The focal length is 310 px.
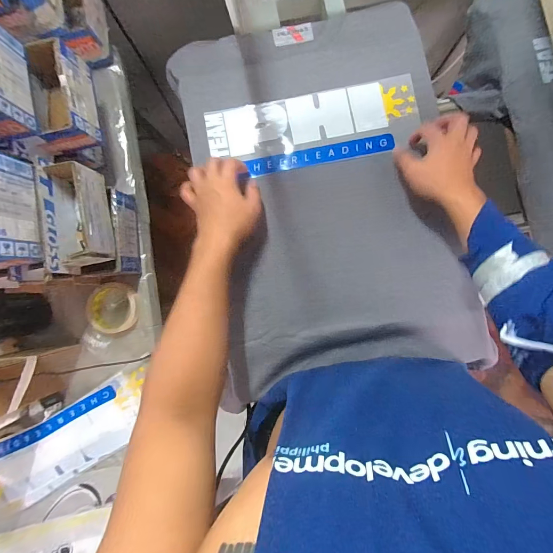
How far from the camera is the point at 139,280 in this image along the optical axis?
2.156ft

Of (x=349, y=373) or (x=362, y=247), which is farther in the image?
(x=362, y=247)

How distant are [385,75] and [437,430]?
1.649 ft

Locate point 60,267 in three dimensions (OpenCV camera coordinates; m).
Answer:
(-0.339, -0.018, 0.527)

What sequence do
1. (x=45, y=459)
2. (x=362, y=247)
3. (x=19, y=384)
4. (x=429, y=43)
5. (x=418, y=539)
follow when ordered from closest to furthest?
(x=418, y=539) → (x=362, y=247) → (x=19, y=384) → (x=45, y=459) → (x=429, y=43)

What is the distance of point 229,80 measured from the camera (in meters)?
0.500

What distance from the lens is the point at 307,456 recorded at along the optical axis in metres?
0.249

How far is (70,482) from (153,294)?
391 millimetres

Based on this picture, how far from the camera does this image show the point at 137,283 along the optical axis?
0.654 m

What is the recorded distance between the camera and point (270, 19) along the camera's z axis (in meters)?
0.634

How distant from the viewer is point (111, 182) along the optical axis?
0.667 metres

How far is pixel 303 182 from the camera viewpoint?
1.575ft

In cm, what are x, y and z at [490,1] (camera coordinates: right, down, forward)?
(36.2, -46.7, 46.9)

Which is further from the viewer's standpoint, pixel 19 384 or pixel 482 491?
pixel 19 384

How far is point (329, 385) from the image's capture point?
0.387 metres

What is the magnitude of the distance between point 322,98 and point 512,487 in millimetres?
512

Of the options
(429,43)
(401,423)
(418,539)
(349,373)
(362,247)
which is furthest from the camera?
(429,43)

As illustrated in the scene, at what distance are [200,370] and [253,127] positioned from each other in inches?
14.68

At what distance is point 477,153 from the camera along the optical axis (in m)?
0.430

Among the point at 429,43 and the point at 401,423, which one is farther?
the point at 429,43

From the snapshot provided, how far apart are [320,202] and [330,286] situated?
5.18 inches

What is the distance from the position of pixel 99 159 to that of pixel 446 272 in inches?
26.70

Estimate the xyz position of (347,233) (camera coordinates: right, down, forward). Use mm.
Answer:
(112, -69, 477)
